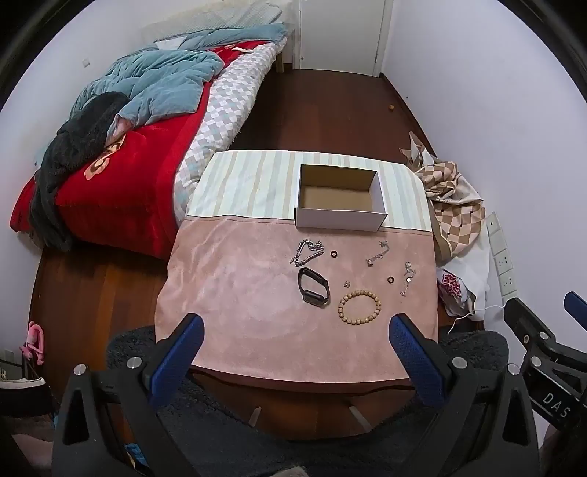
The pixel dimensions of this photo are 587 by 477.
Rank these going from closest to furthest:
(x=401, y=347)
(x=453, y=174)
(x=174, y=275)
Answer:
(x=401, y=347) → (x=174, y=275) → (x=453, y=174)

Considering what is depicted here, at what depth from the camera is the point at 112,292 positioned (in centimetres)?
79.7

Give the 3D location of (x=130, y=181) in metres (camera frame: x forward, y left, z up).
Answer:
(0.473, 0.453, 0.187)

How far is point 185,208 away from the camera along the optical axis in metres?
0.515

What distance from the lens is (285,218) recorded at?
478 mm

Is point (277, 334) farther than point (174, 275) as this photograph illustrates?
No

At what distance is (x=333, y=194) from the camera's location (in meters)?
0.504

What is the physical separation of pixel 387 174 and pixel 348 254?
262mm

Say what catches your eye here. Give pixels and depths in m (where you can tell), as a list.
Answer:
- pink cloth (234, 294): 0.407 m
- bed (120, 154): 0.525 m
- wooden bead bracelet (360, 306)
- black wristband (314, 291): 0.412 m
- silver chain bracelet (308, 251)
- tiny earring (346, 283): 0.414 m

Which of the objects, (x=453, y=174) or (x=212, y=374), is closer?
(x=212, y=374)

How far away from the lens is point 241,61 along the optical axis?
0.878 metres

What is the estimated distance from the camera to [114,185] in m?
0.476

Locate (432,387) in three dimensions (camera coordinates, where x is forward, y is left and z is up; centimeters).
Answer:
(6.3, -5.3, -5.3)

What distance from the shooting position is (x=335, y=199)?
19.64 inches

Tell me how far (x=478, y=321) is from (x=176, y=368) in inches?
41.82

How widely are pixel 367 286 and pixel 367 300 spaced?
28 mm

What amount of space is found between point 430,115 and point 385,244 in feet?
4.227

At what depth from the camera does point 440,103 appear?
0.939 metres
